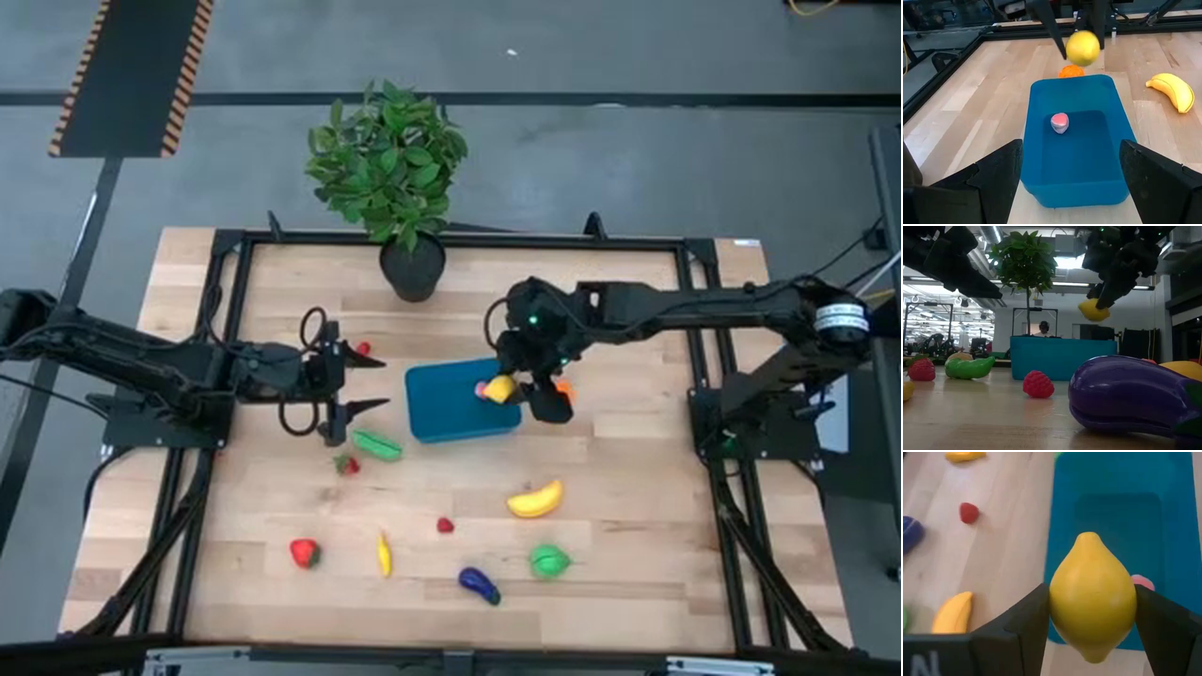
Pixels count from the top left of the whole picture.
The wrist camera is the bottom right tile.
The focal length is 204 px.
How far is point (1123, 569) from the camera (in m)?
0.100
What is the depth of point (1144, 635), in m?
0.086
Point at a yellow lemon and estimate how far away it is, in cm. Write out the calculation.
Pixel: (1093, 598)
Endpoints: (1058, 567), (1128, 632)
Span in the image = √((1128 − 1058)² + (632 − 567)²) = 96 px
Physical span ≈ 4.5 cm
Depth = focal length × physical span / span in the image = 204 × 4.5 / 96 = 9.6 cm
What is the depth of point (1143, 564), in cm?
23.1
